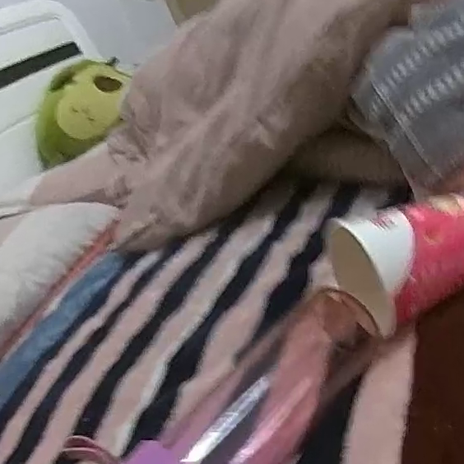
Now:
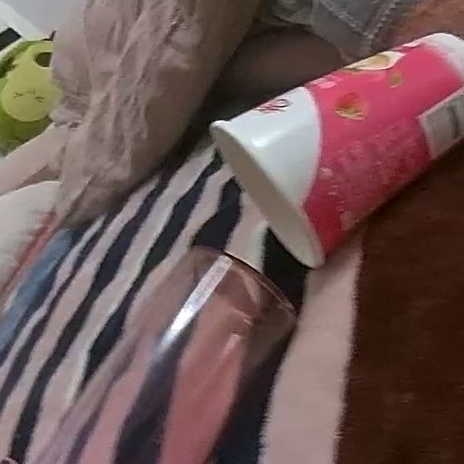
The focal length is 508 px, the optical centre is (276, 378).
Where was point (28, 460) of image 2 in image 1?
[100, 440]
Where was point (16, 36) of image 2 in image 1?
[77, 52]
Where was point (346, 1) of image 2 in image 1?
[426, 139]
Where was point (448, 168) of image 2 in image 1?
out of view
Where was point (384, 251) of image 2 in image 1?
[433, 336]
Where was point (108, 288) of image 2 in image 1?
[176, 315]
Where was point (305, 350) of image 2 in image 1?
[375, 390]
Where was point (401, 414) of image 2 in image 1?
[443, 436]
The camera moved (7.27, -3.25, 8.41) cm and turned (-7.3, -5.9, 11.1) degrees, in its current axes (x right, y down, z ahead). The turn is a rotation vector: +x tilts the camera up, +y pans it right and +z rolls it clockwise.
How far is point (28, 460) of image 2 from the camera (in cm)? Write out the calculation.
Match in image 1: (100, 440)
Lens distortion: too large to triangulate
Estimated depth ≈ 30.0 cm
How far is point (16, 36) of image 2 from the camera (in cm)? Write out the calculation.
Match in image 1: (77, 52)
Lens distortion: too large to triangulate
Estimated depth ≈ 104.7 cm
